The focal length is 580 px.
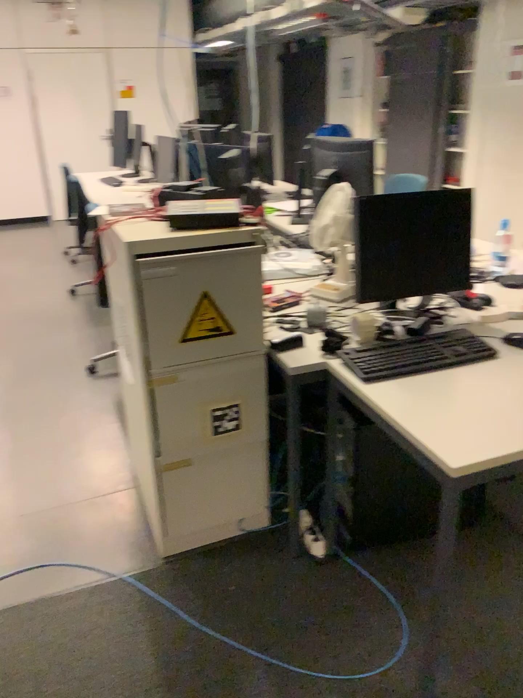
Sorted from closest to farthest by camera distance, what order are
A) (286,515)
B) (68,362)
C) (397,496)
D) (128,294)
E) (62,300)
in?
(128,294) → (397,496) → (286,515) → (68,362) → (62,300)

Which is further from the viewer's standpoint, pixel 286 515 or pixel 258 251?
pixel 286 515

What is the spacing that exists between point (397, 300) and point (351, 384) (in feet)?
1.90

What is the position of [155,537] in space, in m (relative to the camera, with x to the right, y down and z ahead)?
(-0.36, 0.68, 2.00)

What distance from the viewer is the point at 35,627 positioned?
1.75 meters

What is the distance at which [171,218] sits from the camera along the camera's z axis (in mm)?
1726

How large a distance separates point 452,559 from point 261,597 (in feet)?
2.17

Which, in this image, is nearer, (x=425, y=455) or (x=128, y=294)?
(x=425, y=455)

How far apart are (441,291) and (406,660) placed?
3.81 ft

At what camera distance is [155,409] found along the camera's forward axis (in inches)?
68.8

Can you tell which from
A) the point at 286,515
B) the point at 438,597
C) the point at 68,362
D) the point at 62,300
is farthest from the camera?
the point at 62,300

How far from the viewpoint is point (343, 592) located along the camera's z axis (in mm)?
1852

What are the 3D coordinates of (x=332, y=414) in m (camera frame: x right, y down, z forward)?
(0.24, 0.25, 1.95)

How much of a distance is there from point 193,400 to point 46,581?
80 centimetres

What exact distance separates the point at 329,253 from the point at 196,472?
93 centimetres

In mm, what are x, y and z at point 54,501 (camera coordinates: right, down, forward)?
(-822, 640, 2312)

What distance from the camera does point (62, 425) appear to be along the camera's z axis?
9.31ft

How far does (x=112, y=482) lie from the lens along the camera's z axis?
242 centimetres

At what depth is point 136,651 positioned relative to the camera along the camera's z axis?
167 cm

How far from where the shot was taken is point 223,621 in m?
1.75

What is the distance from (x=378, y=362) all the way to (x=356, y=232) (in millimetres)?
469

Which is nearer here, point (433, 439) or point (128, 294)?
point (433, 439)

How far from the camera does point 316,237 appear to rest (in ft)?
7.23
